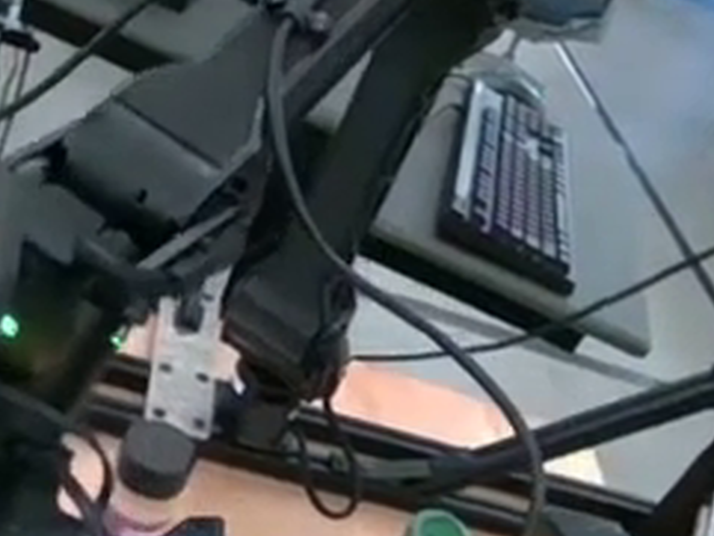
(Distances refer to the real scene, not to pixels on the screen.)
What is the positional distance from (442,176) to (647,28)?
177.07 inches

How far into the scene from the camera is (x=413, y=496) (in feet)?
2.430

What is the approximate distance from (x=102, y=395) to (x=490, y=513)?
0.325 m

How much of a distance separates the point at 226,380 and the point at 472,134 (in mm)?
554

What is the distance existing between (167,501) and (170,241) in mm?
230

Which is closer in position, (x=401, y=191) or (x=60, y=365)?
(x=60, y=365)

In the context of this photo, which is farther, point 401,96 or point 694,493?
point 694,493

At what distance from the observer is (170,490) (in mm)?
534

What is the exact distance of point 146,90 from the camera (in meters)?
0.390

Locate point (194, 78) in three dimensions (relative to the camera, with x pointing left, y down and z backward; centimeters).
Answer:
(6.7, -7.6, -39.8)

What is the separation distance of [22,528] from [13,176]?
133 millimetres

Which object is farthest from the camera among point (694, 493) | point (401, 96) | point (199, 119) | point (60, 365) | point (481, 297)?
point (481, 297)

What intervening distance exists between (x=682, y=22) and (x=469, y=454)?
4995 millimetres

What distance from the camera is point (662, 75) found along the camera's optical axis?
5242mm

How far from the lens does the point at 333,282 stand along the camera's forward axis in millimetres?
644

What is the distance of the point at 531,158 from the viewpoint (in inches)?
47.93

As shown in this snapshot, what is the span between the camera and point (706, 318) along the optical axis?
3.392 m

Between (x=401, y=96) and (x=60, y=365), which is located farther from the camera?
(x=401, y=96)

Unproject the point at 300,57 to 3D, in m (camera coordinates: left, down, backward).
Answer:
(0.025, -0.088, -0.419)

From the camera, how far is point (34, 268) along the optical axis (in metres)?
0.315

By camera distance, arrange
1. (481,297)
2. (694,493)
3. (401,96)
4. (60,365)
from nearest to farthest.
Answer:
(60,365)
(401,96)
(694,493)
(481,297)

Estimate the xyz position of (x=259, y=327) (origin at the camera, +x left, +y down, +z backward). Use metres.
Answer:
(0.068, 0.042, -0.659)

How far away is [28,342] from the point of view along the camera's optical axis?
322mm
